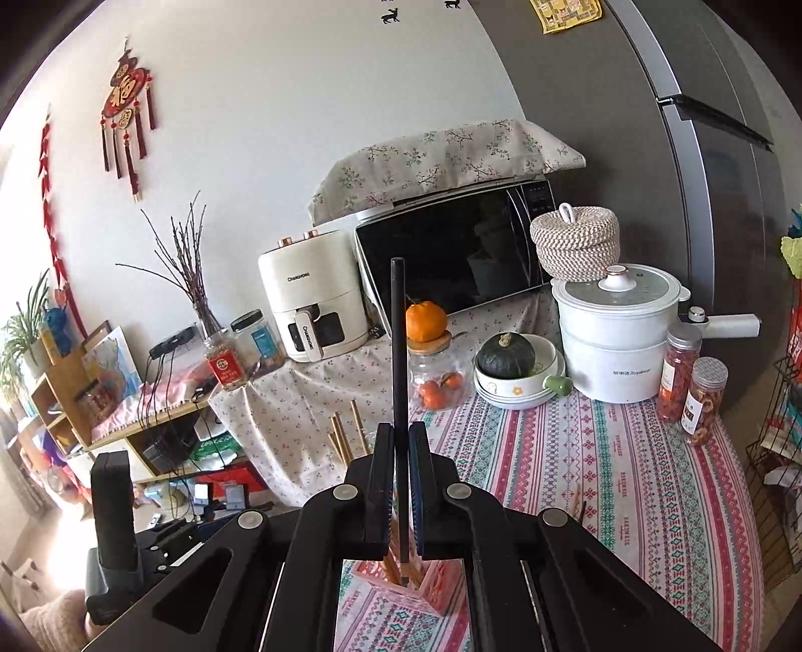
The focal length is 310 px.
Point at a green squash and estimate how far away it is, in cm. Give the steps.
Pixel: (505, 356)
Endpoints: (506, 332), (506, 379)
Apparent span = 379 − 332 = 47 px
Real span ≈ 7.8 cm
Depth = focal length × real span ÷ apparent span = 310 × 7.8 ÷ 47 = 51.4 cm
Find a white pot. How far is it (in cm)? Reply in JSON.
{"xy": [616, 320], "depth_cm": 34.5}
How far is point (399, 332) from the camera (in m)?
0.116
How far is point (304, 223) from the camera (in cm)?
82.7
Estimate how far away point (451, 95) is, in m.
0.703
